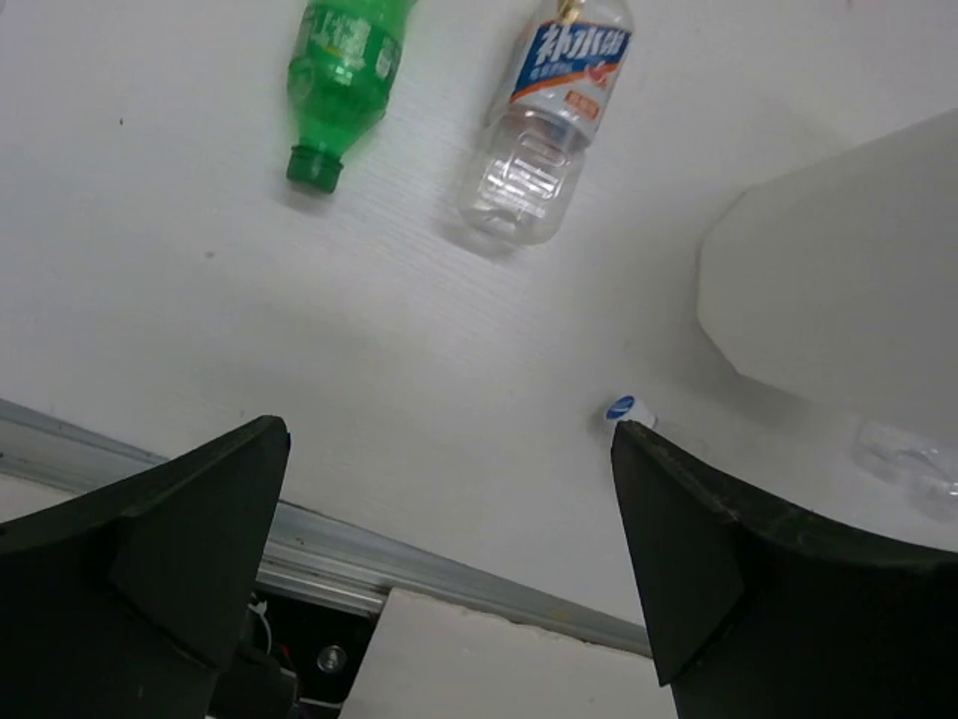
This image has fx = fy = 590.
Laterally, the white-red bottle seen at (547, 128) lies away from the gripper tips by 53 mm to the right.
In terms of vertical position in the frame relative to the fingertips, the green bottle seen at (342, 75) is further up.
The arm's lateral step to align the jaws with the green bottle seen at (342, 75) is 68 mm to the left.
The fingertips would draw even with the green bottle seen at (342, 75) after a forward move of 255 mm.
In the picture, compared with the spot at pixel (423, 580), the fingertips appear higher.
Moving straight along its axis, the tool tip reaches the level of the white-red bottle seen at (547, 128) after 265 mm.
